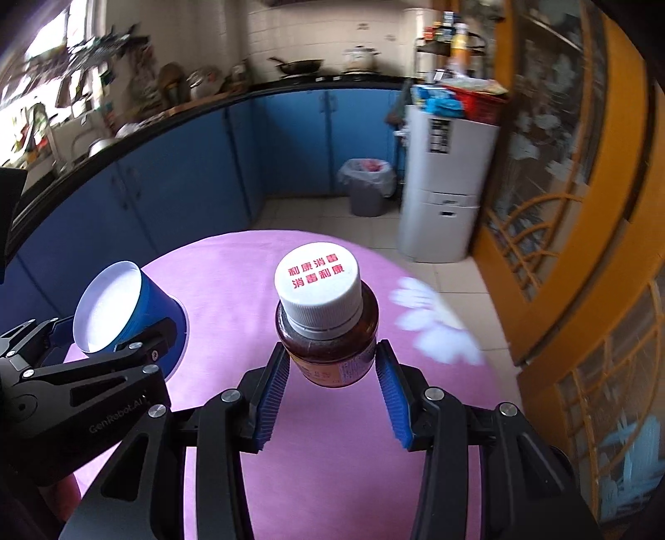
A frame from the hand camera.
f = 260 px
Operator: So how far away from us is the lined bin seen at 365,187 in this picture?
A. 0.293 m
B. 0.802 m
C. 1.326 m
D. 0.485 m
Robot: C. 1.326 m
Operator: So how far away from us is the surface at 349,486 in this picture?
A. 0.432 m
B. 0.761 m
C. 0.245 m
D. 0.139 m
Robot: D. 0.139 m
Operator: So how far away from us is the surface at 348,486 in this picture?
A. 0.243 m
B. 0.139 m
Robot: B. 0.139 m
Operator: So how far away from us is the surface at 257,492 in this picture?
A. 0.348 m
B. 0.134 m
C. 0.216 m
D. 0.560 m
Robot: B. 0.134 m
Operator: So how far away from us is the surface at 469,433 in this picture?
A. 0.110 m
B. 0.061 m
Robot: B. 0.061 m
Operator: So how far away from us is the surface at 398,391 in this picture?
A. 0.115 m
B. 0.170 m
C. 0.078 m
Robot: C. 0.078 m
